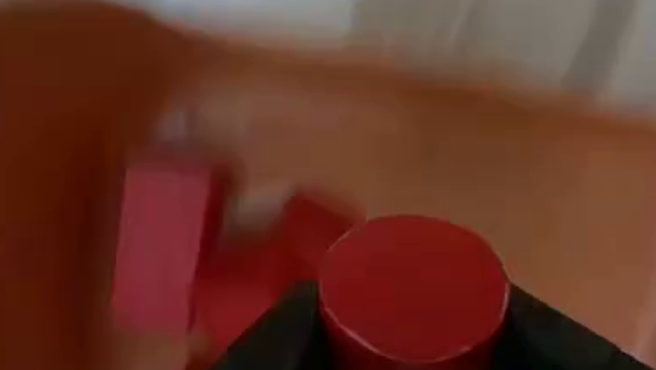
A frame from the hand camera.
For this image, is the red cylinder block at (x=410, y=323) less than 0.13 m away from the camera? yes
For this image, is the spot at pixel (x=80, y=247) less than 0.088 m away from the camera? no
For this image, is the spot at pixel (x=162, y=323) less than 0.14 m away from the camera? no
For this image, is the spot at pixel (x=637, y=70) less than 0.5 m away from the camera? yes
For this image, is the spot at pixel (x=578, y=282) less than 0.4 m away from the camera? yes
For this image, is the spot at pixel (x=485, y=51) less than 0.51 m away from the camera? yes
